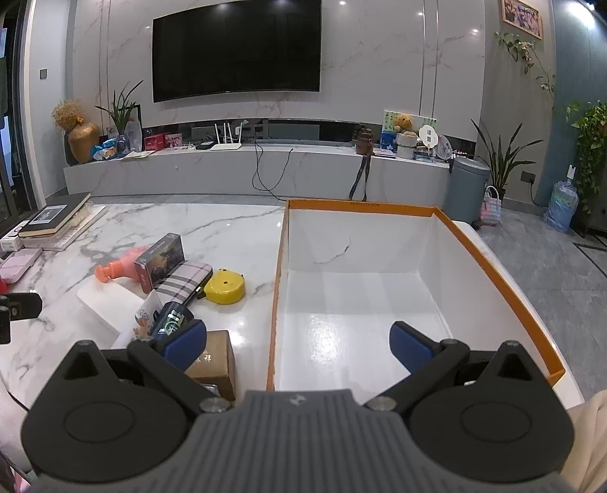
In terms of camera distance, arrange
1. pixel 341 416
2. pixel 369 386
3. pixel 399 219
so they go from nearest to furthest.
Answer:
pixel 341 416
pixel 369 386
pixel 399 219

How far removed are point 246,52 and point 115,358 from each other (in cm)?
199.0

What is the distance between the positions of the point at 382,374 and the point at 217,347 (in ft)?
0.570

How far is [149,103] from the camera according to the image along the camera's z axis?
1.780 metres

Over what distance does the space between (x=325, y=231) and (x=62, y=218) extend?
60.7cm

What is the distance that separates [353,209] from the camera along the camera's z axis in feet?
1.240

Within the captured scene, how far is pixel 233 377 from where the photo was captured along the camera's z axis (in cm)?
25.4

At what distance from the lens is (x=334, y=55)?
1.529 m

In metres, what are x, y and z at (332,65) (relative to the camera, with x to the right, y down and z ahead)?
(0.227, -1.258, 1.575)

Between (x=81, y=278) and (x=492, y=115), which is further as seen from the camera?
(x=492, y=115)

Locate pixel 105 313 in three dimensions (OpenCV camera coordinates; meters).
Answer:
(-0.245, 0.074, 0.296)

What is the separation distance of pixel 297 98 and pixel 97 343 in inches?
73.88

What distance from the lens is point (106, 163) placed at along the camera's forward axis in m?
1.810

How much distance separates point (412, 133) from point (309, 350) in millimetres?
1789

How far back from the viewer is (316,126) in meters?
1.849

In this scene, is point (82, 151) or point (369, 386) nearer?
point (369, 386)

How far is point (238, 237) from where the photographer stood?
0.525m

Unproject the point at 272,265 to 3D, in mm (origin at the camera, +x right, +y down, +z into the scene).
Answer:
(-41, 16, 451)

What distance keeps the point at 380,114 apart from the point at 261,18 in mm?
1054

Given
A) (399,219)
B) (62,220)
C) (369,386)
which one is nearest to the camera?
(369,386)

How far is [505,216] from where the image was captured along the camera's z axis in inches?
70.83

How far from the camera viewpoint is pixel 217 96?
5.732 ft
